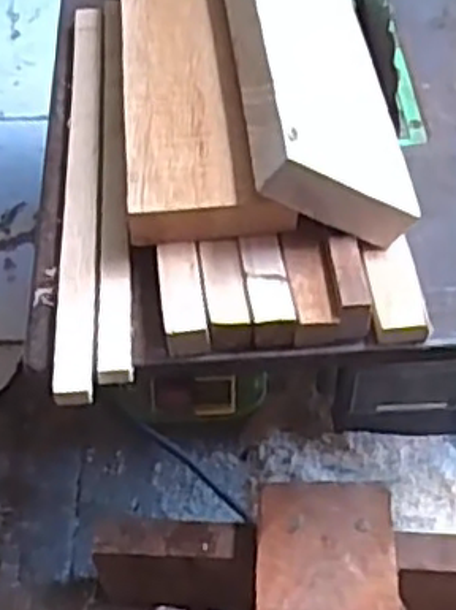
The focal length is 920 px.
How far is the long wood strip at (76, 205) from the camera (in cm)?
54.0
